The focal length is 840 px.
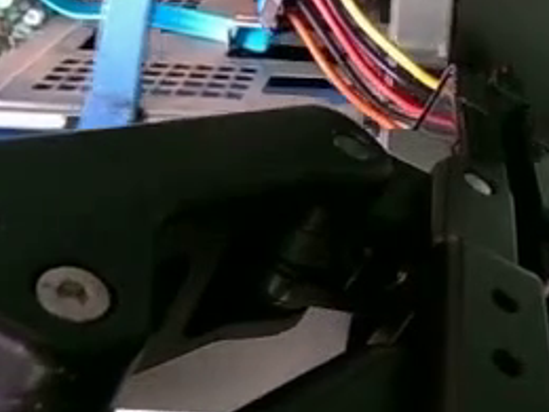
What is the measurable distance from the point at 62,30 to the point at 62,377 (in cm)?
23.6

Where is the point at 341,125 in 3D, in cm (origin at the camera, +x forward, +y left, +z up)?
(11.8, -1.0, 1.1)

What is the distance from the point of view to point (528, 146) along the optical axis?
14.4 cm

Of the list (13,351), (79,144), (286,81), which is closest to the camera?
(13,351)

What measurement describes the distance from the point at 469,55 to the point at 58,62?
5.40 inches

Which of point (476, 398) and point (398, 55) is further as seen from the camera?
point (398, 55)

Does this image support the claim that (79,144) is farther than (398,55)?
No

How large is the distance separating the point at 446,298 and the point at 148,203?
3.2cm

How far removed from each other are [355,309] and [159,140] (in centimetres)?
3.7

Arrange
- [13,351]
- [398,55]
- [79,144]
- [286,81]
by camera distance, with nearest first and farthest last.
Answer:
[13,351]
[79,144]
[398,55]
[286,81]

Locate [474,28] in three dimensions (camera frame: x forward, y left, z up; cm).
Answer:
(16.6, -4.0, 3.6)

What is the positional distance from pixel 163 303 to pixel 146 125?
20 mm

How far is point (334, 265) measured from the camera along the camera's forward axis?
0.11m

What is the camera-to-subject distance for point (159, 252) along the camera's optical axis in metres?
0.09

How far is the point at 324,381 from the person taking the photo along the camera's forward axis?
0.08 m

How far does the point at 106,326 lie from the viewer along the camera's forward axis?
7.3 cm

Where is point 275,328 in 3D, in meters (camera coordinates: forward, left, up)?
(0.113, 0.000, -0.016)

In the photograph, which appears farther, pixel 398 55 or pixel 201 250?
pixel 398 55

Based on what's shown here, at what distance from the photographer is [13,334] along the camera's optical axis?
2.74 inches

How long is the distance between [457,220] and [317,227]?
18mm

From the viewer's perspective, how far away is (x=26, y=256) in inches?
3.00

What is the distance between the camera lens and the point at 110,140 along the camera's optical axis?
0.312 feet

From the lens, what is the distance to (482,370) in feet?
0.26
